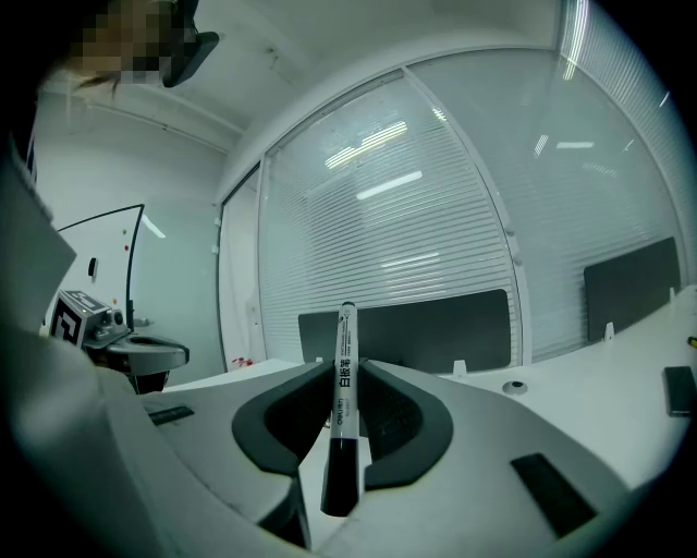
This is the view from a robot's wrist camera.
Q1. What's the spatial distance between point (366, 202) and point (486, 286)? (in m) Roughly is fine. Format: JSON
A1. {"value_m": 0.54}

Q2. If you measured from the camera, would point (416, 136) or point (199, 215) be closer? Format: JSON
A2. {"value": "point (416, 136)"}

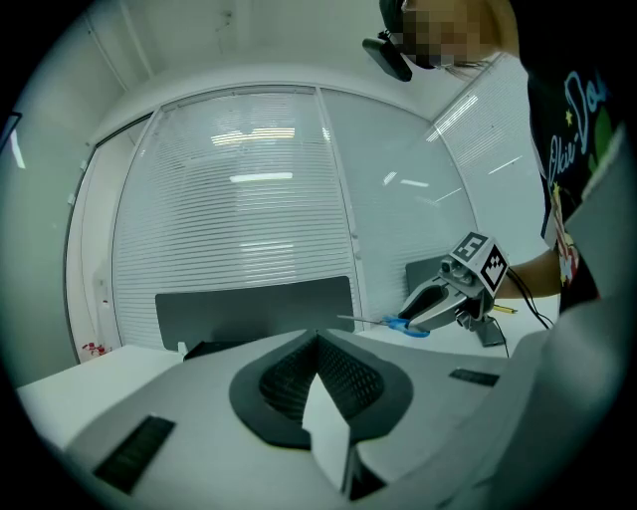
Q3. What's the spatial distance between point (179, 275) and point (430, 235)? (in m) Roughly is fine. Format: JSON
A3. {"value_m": 1.27}

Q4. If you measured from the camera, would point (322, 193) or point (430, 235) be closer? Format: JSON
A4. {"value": "point (322, 193)"}

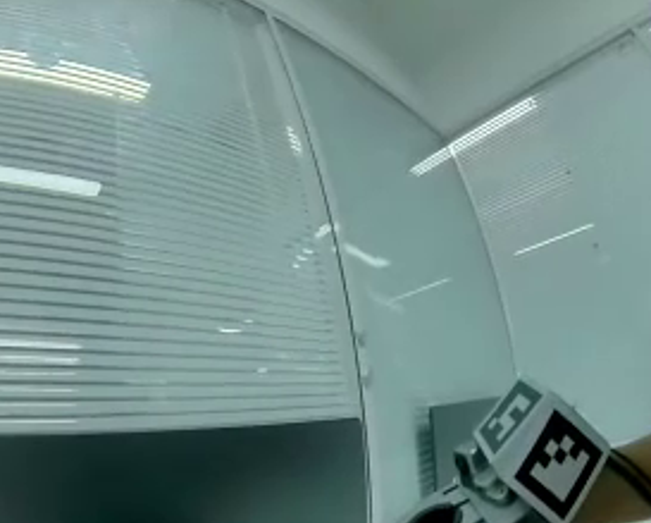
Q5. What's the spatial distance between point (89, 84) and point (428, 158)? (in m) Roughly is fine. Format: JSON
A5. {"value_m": 1.48}

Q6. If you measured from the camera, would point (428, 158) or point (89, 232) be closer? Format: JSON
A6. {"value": "point (89, 232)"}

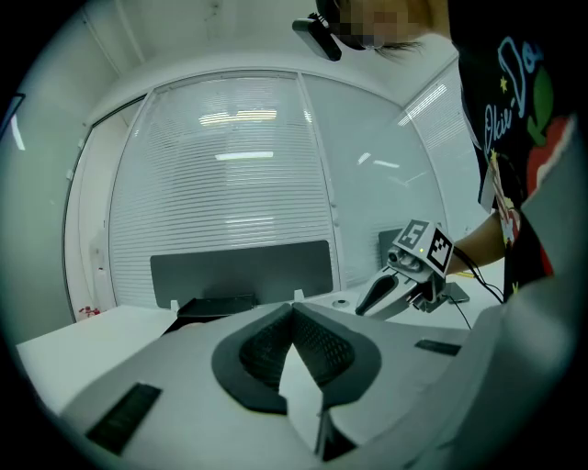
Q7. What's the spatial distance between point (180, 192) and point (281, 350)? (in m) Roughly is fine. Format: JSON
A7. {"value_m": 0.74}

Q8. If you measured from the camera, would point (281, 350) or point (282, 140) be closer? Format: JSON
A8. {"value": "point (281, 350)"}

